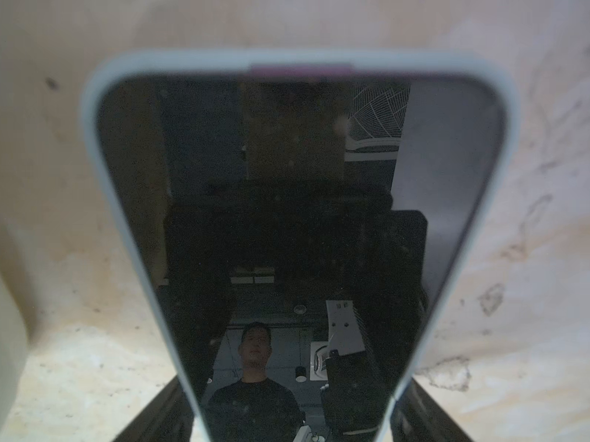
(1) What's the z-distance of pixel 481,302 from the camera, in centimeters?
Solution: 7.5 cm
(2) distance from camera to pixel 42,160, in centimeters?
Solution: 5.7 cm
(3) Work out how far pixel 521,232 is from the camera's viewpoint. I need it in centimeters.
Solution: 6.3 cm
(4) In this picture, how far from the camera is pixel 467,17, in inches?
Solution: 1.8 in
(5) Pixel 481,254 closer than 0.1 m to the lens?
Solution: yes
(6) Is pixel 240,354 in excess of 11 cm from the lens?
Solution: no
